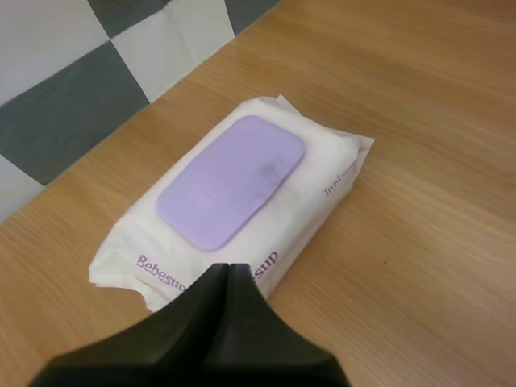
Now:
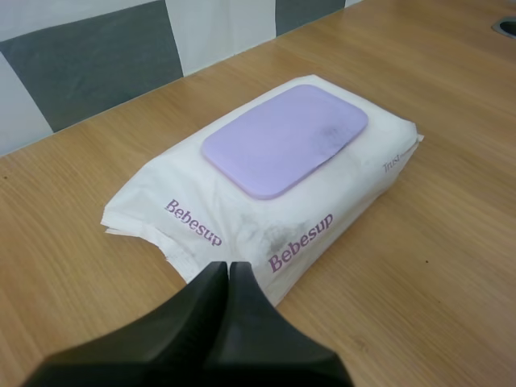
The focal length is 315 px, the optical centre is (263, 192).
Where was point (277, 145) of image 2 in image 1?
[220, 194]
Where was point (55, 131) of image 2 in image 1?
[44, 185]
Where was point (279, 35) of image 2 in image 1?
[237, 33]
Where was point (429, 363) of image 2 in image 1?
[385, 358]
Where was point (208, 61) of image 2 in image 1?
[171, 81]
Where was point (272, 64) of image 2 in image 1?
[233, 70]
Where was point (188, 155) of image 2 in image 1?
[147, 213]
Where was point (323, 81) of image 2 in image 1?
[266, 106]
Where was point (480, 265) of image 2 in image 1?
[437, 258]
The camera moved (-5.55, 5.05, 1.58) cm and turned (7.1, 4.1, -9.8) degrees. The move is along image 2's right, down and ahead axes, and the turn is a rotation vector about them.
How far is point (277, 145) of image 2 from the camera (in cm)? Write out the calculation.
Match in image 1: (220, 194)
Lens distortion: small
With the camera's turn undone = (220, 194) rotated by (-7.1, -4.1, 9.8) degrees = (193, 224)
Disparity in x = 193 - 277 = -84 px
Pixels from centre = 193 - 263 = -70 px
Depth = (focal length * move right - pixels from centre * move ahead) / disparity = (315 * (-5.55) - (-70) * 1.58) / (-84) = (-1748.25 - (-110.6)) / (-84) = -1637.65 / (-84) = 19.5 cm
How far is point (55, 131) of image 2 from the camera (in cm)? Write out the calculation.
Match in image 1: (44, 185)
Lens distortion: small
With the camera's turn undone = (44, 185) rotated by (-7.1, -4.1, 9.8) degrees = (11, 183)
Disparity in y = 183 - 131 = 52 px
Pixels from centre = 183 - 192 = -9 px
Depth = (focal length * move down - pixels from centre * move ahead) / disparity = (315 * 5.05 - (-9) * 1.58) / 52 = (1590.75 - (-14.22)) / 52 = 1604.97 / 52 = 30.9 cm
